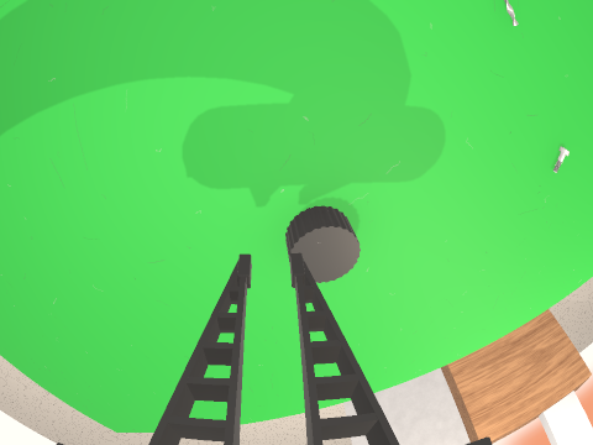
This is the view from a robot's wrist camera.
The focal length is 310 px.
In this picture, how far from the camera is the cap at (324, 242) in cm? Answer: 16.9 centimetres.
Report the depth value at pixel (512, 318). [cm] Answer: 30.5 centimetres.
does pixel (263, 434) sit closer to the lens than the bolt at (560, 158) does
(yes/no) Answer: No.
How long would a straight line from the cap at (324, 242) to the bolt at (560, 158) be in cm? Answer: 20.8 centimetres.
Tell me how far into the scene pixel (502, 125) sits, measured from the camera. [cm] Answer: 16.6 centimetres.
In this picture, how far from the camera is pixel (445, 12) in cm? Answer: 12.5 centimetres.
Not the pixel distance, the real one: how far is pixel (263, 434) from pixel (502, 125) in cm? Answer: 269.9 centimetres.
